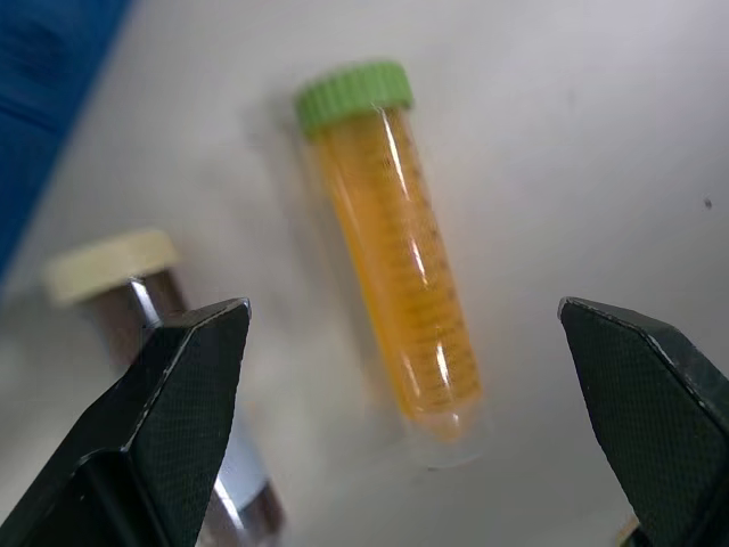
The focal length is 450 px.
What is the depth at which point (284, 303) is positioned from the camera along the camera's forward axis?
154 mm

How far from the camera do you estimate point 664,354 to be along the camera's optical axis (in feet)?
0.22

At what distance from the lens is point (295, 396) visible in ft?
0.52

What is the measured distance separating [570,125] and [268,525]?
6.52 inches

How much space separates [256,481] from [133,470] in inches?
3.69

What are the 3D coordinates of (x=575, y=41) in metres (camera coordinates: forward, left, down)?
(0.150, -0.071, -0.079)

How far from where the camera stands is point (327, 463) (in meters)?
0.16

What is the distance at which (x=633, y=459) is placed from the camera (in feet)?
0.24

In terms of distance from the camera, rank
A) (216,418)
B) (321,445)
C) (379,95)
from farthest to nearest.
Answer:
(321,445) > (379,95) > (216,418)

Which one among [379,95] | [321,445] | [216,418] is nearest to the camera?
[216,418]

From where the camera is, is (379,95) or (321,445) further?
(321,445)

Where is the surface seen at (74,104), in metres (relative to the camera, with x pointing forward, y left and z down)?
(0.143, 0.093, -0.055)

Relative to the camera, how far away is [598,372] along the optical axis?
0.09 meters

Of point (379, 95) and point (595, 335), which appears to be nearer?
point (595, 335)

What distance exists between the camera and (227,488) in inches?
5.35

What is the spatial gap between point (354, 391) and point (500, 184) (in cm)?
8.7

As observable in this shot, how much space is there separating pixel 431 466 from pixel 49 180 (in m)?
0.16

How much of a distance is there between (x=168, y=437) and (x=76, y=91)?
130 millimetres

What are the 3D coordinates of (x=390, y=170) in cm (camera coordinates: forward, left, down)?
(13.4, -0.8, -3.1)

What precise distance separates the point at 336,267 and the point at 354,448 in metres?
0.07

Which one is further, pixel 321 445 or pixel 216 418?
pixel 321 445

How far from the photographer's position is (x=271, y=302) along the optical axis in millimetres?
154

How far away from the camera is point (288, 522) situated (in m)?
0.16
